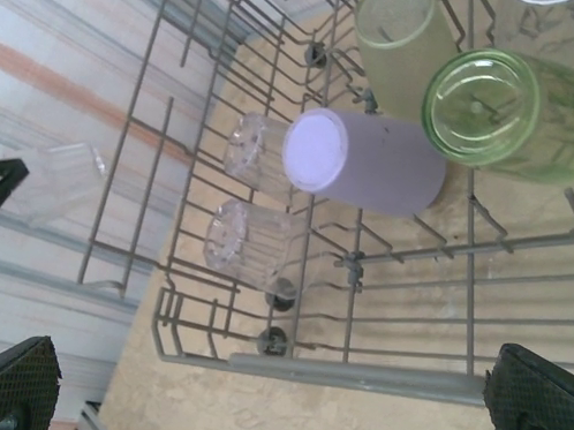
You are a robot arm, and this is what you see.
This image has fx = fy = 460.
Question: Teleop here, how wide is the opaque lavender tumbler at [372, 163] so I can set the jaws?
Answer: around 6.7 centimetres

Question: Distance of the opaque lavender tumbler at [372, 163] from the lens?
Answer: around 32.1 centimetres

